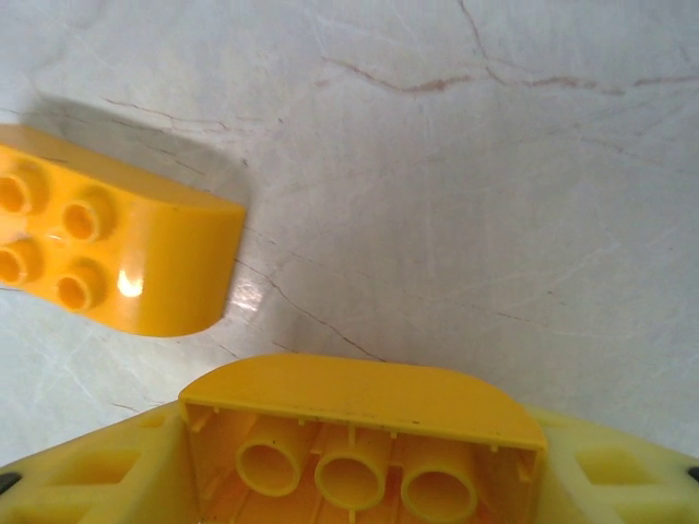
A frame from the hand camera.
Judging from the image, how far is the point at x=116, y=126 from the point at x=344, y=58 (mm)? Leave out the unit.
57

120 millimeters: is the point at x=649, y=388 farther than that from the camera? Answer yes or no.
No

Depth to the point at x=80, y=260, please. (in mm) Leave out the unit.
91

